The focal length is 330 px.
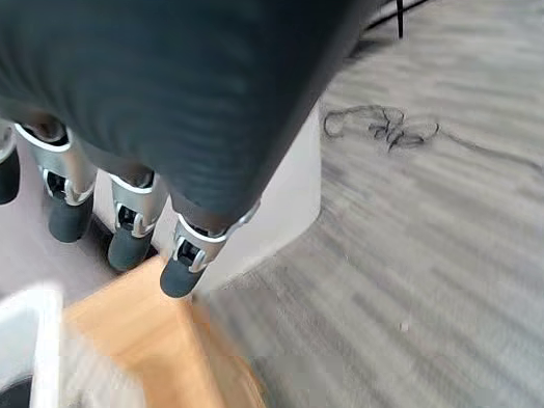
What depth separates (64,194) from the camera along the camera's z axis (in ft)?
0.42

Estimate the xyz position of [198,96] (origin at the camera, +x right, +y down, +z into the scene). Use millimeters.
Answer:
(-14, -20, 62)

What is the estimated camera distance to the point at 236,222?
0.10m

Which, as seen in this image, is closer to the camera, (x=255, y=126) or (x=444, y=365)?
(x=255, y=126)

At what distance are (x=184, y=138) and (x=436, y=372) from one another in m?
0.77

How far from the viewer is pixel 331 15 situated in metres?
0.05

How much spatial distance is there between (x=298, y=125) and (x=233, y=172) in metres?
0.02

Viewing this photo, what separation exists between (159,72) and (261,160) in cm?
2.8

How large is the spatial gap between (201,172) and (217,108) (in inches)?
0.71

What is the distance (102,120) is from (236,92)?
3.2 centimetres

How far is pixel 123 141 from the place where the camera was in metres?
0.08

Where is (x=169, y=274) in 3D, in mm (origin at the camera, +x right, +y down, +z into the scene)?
(-43, 29, 134)

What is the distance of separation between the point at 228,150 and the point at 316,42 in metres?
0.03

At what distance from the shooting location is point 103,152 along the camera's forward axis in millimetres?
82

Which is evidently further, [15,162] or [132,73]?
[15,162]

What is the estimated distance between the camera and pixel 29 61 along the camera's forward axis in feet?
0.21

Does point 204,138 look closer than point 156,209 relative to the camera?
Yes

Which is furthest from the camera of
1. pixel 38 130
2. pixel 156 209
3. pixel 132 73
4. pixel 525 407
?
pixel 525 407

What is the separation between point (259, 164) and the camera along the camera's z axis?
77 millimetres

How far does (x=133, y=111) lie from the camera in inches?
2.68

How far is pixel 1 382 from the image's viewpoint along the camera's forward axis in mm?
165

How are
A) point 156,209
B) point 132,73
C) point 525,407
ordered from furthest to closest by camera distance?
point 525,407
point 156,209
point 132,73

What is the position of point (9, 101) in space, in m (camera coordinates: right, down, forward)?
(-0.061, -0.024, 0.075)
